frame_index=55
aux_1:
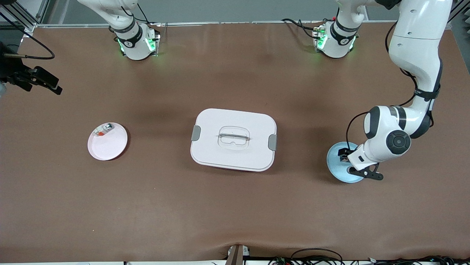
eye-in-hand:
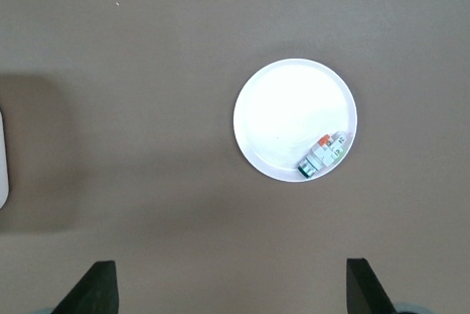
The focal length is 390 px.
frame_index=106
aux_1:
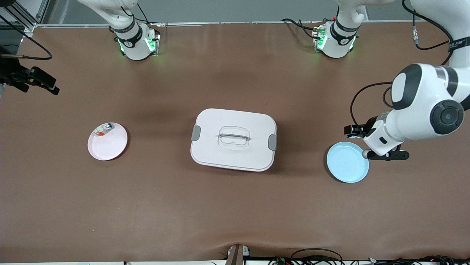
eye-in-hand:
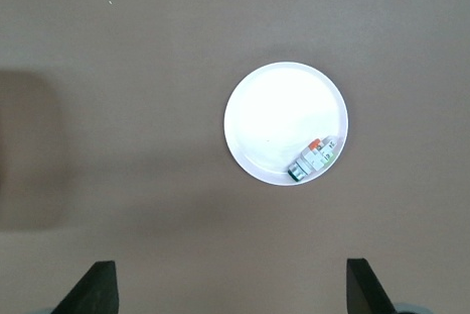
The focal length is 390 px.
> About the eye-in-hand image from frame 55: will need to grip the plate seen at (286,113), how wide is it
7.4 inches.
